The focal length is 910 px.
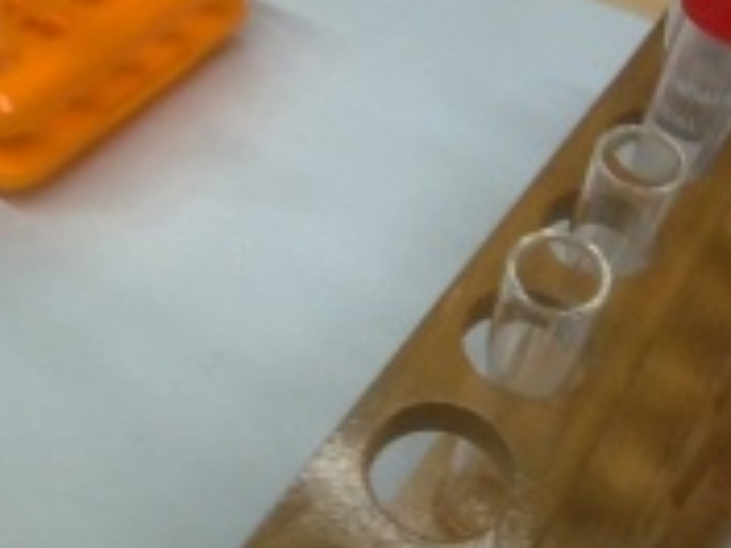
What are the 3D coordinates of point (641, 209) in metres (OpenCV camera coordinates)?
(0.047, -0.011, 0.156)

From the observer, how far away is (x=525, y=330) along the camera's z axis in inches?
5.41

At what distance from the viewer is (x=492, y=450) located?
150mm

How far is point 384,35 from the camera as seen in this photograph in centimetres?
35.3

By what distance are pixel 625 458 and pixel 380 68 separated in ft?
0.58

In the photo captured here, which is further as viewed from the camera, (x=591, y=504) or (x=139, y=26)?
(x=139, y=26)

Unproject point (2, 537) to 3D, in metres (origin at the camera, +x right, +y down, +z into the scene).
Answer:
(-0.089, 0.064, 0.219)

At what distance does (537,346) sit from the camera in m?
0.14

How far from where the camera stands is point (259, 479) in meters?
0.23

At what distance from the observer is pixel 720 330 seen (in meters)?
0.25

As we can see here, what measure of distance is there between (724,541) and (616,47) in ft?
0.77

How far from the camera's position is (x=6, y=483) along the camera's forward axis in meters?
0.23

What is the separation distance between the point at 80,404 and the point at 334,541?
0.13 meters

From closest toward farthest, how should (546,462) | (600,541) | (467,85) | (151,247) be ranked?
1. (546,462)
2. (600,541)
3. (151,247)
4. (467,85)

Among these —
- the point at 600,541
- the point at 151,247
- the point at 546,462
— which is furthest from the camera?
the point at 151,247

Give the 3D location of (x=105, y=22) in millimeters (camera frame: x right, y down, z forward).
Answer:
(-82, -79, 274)

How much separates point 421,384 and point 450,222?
0.14 m

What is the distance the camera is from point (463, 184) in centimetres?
30.2

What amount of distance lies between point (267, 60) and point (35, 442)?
6.75 inches

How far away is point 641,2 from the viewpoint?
0.41m

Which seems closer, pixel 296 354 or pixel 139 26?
pixel 296 354

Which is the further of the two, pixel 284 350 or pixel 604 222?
pixel 284 350

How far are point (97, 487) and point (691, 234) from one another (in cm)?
15.3
